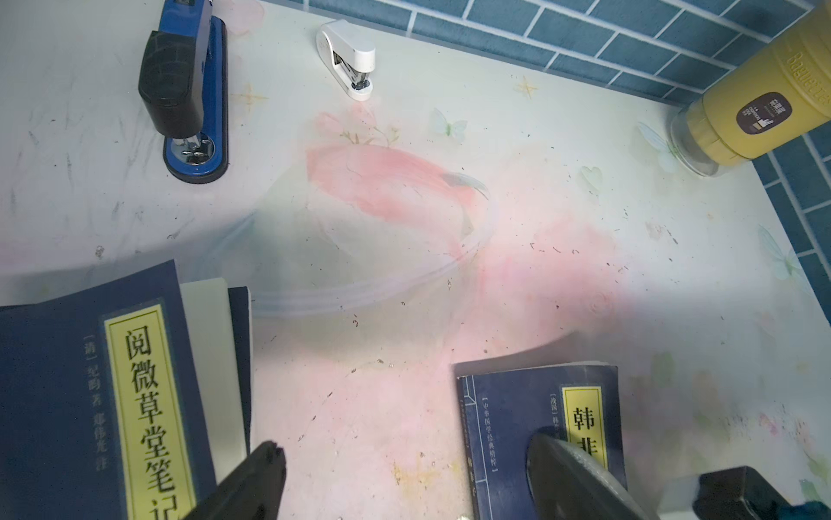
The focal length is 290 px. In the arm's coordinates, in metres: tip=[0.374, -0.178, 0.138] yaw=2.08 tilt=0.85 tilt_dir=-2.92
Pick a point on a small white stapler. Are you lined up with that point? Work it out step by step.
Small white stapler: pixel (344, 49)
Spot straight below the gripper: (352, 413)
Error right in the picture ≈ -0.028 m
Error up in the picture ≈ 0.279 m
Picture right, in the arm's axes = (cos(yaw), sin(yaw)) = (cos(2.08), sin(2.08)) = (-0.487, 0.873)
Picture up, in the arm's axes = (-sin(yaw), cos(yaw)) = (-0.873, -0.487)
Move = error right × picture right + error up × picture up = -0.028 × (-0.487, 0.873) + 0.279 × (-0.873, -0.487) = (-0.230, -0.160) m
New position = tip + move = (0.374, -0.178) + (-0.230, -0.160) = (0.144, -0.338) m
Distance to move = √((-0.230)² + (-0.160)²) = 0.280 m
Lined up (within 0.02 m)? 0.280 ≥ 0.02, so no
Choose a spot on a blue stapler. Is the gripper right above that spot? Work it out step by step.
Blue stapler: pixel (183, 76)
Spot straight below the gripper: (352, 413)
Error right in the picture ≈ -0.124 m
Error up in the picture ≈ 0.187 m
Picture right, in the arm's axes = (cos(yaw), sin(yaw)) = (cos(2.08), sin(2.08)) = (-0.487, 0.873)
Picture up, in the arm's axes = (-sin(yaw), cos(yaw)) = (-0.873, -0.487)
Move = error right × picture right + error up × picture up = -0.124 × (-0.487, 0.873) + 0.187 × (-0.873, -0.487) = (-0.103, -0.199) m
New position = tip + move = (0.374, -0.178) + (-0.103, -0.199) = (0.271, -0.377) m
Distance to move = √((-0.103)² + (-0.199)²) = 0.224 m
Lined up (within 0.02 m)? 0.224 ≥ 0.02, so no
